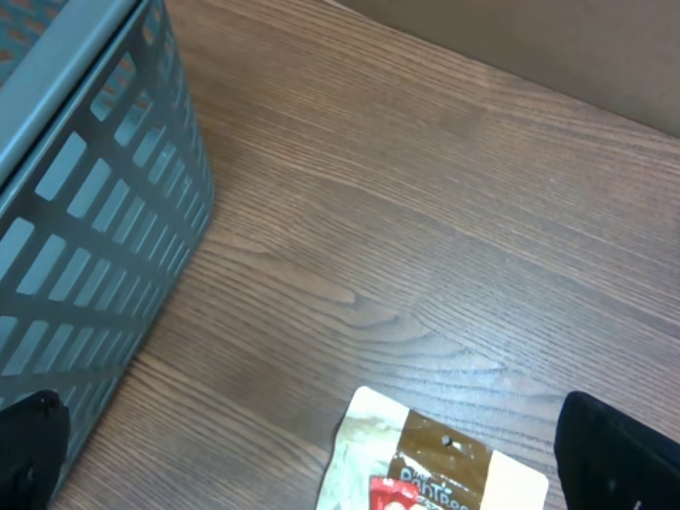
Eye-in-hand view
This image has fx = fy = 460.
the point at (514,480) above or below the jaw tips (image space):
below
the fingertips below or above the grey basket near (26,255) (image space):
below
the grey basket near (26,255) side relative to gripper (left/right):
left
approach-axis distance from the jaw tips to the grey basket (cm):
7.7
